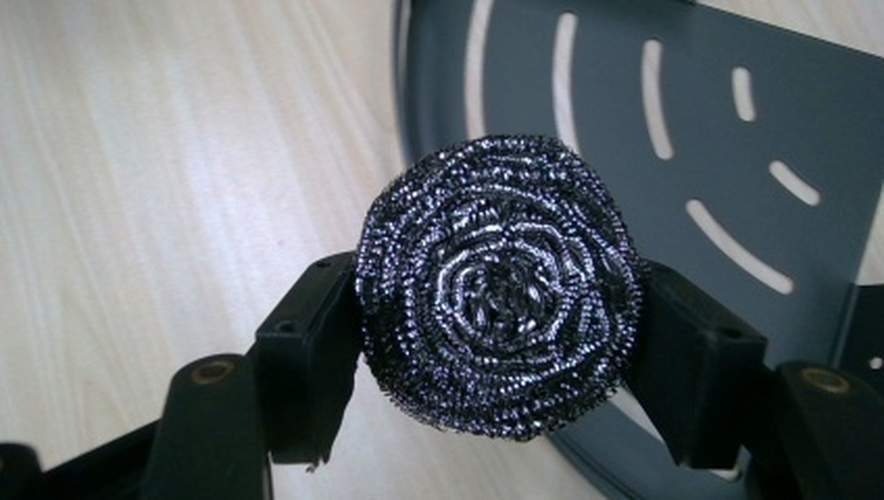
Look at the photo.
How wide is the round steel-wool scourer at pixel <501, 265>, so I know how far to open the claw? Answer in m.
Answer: About 0.05 meters.
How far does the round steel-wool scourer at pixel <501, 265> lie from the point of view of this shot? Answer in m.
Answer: About 0.07 meters.
